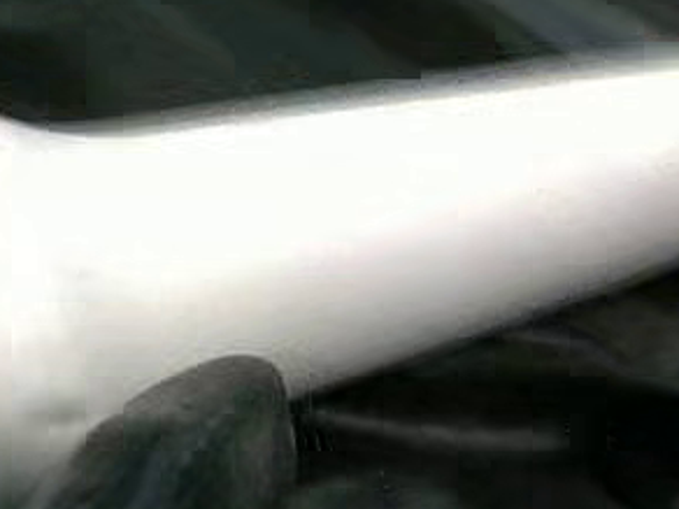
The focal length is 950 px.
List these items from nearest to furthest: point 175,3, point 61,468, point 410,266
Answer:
point 61,468 → point 410,266 → point 175,3

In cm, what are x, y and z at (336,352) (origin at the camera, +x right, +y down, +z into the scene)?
(0.0, 1.1, 11.2)

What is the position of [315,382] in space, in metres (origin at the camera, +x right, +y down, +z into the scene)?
(-0.003, 0.015, 0.113)

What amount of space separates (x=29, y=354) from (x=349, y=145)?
1.77 inches

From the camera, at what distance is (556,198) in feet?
0.398

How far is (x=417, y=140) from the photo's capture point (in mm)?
118

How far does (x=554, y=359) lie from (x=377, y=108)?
0.145 ft

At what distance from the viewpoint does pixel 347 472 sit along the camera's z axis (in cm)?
12.1

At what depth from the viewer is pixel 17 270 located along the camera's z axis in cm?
8.9

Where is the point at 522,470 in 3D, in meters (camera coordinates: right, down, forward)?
(0.024, 0.029, 0.125)

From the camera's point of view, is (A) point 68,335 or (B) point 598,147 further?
(B) point 598,147

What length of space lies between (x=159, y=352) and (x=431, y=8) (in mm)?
115

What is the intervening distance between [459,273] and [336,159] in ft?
0.067

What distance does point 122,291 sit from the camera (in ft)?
0.306

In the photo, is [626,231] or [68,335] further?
[626,231]

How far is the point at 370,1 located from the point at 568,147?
3.05 inches

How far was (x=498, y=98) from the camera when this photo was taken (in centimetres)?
12.7

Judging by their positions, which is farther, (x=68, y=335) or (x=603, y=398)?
(x=603, y=398)

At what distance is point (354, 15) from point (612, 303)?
0.077 m

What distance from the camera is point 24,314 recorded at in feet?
0.288

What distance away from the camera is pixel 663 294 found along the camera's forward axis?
0.149m

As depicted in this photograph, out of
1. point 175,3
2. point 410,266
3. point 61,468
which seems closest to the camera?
point 61,468

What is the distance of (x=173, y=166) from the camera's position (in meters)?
0.105
